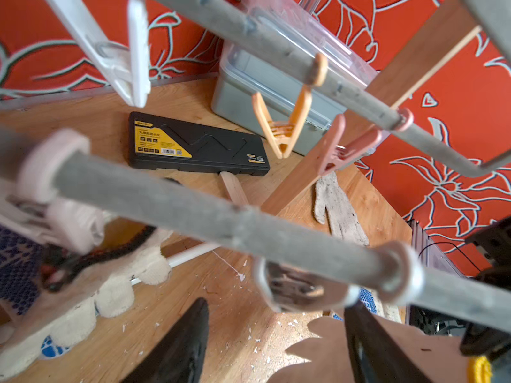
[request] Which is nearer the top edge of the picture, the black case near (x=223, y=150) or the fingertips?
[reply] the black case near (x=223, y=150)
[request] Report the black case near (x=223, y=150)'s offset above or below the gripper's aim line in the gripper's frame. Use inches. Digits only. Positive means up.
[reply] -1.6
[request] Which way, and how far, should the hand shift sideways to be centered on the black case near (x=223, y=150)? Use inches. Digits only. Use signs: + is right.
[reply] -3.8
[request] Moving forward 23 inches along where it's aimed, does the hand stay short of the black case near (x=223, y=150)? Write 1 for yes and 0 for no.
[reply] 0
